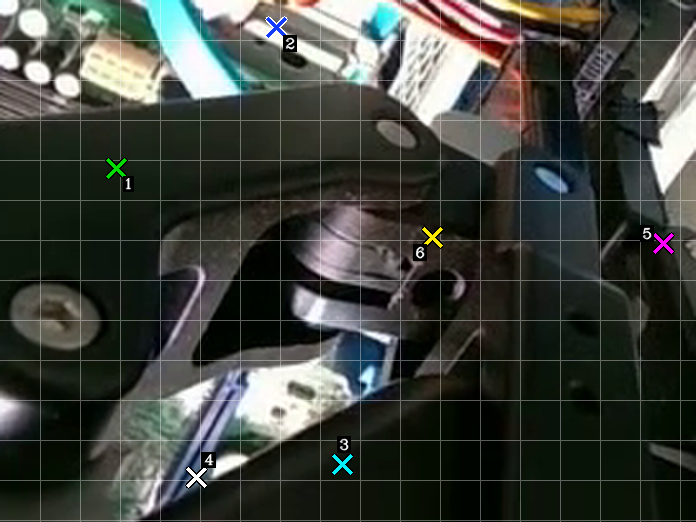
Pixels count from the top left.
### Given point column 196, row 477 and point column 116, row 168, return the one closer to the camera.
point column 116, row 168

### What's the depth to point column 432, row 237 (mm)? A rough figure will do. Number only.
111

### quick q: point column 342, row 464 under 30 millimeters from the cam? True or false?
false

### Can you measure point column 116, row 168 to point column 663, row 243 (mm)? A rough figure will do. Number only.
67

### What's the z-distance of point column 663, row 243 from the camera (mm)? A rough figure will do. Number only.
122

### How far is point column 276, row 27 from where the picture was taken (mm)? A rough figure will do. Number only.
318

